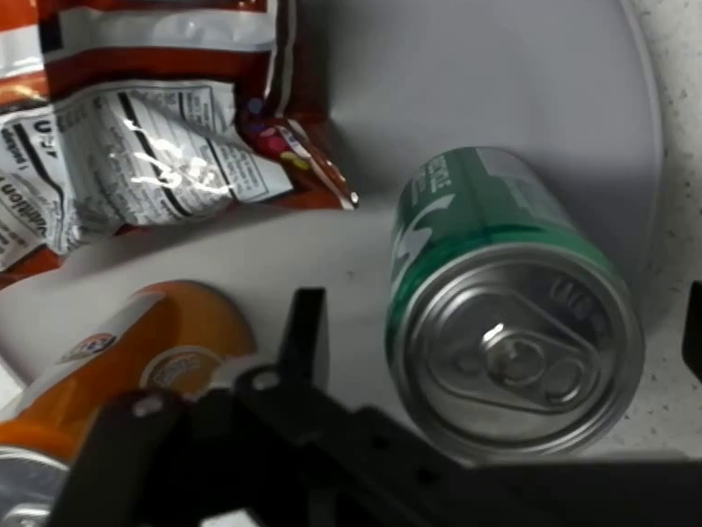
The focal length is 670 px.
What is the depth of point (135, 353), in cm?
20.5
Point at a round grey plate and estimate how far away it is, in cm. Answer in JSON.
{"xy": [471, 25], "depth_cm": 22.1}
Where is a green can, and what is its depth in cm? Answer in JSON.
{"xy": [515, 338], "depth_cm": 14.9}
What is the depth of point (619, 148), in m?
0.226
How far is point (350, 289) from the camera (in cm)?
25.4
